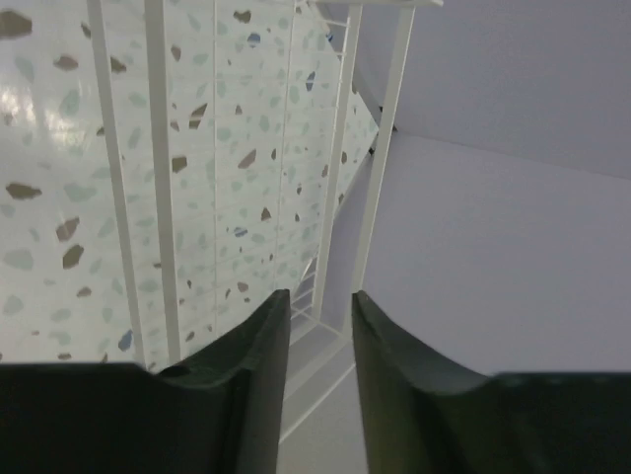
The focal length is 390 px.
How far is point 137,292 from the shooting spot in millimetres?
355

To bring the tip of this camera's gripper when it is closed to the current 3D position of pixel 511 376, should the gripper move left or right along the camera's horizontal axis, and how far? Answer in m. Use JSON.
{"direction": "right", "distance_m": 0.019}

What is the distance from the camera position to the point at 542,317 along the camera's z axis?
1.500 ft

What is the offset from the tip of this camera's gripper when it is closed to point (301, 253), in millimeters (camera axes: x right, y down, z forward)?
(-29, -4, 383)

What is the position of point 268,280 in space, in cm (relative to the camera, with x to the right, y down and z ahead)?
(-7.0, 4.8, 49.8)

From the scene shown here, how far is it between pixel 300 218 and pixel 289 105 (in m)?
0.145

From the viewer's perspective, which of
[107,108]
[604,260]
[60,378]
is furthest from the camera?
[604,260]

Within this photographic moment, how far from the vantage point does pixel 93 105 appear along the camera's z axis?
27.4 centimetres

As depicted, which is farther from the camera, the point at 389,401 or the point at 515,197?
the point at 515,197

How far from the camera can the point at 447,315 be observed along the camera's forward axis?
1.661 feet

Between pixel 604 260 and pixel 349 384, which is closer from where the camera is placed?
pixel 604 260

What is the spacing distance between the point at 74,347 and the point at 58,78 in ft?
0.698

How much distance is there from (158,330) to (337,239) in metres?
0.303

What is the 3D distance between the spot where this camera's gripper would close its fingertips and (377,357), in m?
0.059

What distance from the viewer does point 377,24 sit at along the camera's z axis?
1.362 ft

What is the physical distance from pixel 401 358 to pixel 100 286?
1.055 feet

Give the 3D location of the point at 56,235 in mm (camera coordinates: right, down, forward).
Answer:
(-199, -6, 286)

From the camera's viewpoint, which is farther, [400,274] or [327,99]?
[400,274]

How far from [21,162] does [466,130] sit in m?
0.499

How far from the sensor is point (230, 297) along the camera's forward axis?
453mm

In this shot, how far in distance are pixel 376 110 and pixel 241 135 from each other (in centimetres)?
25.4

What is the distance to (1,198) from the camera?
0.828ft

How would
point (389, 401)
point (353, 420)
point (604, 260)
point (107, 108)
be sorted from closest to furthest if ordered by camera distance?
point (389, 401)
point (107, 108)
point (604, 260)
point (353, 420)

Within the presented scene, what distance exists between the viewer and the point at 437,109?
522 millimetres

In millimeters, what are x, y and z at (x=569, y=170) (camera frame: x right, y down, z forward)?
(320, -95, 500)

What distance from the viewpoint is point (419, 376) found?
0.213 ft

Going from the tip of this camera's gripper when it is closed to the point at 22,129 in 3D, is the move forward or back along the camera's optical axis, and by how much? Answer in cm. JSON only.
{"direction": "forward", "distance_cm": 9.9}
